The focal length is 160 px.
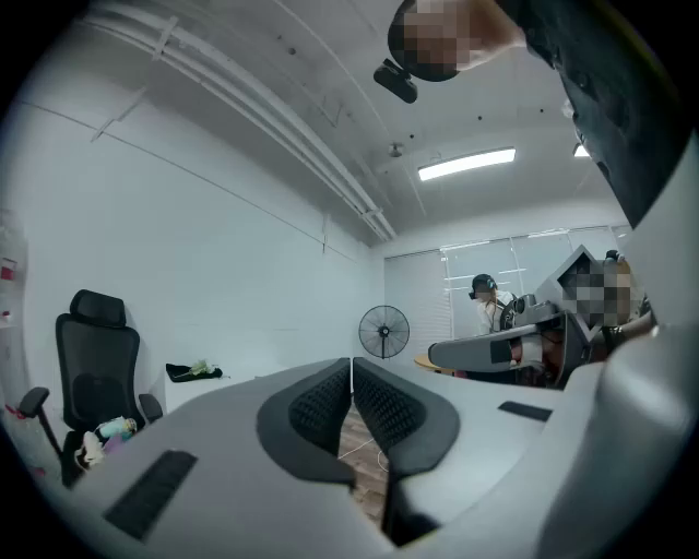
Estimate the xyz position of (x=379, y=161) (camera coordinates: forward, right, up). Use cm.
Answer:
(215.1, 45.5, 181.4)

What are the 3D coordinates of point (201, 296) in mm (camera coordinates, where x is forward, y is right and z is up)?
(952, -1060, -110)

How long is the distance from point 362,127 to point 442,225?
2071mm

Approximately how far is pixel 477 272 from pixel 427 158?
6.047 ft

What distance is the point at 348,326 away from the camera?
241.1cm

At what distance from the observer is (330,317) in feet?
6.87

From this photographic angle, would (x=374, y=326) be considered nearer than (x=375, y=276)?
Yes

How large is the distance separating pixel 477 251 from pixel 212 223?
3.36 meters

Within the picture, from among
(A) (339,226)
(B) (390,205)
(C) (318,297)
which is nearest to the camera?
(C) (318,297)

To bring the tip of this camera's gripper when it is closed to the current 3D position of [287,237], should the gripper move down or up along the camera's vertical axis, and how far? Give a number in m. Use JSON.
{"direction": "up", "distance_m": 0.515}

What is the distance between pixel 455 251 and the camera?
2465 mm

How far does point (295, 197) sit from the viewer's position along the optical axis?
1781mm

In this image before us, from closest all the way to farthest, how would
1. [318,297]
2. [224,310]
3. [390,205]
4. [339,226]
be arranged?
[224,310]
[318,297]
[339,226]
[390,205]

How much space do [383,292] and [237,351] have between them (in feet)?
8.14

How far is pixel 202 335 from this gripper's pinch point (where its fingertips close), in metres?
1.38

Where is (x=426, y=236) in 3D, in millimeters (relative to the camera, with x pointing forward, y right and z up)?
(2826, 1419, 825)

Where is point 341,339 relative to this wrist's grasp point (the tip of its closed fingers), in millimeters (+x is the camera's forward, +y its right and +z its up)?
(2125, -120, -758)

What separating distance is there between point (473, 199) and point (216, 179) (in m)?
3.68

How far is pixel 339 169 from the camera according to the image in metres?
1.57

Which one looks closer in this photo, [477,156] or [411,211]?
[477,156]

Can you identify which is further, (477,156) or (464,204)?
(464,204)

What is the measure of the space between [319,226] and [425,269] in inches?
74.44

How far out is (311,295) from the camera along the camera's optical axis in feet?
6.13

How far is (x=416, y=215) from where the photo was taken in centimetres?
301.3

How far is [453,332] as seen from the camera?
7.280ft

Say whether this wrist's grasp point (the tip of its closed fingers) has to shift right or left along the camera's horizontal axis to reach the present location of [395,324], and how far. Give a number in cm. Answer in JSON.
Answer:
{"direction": "right", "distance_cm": 68.9}

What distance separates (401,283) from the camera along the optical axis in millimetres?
2903
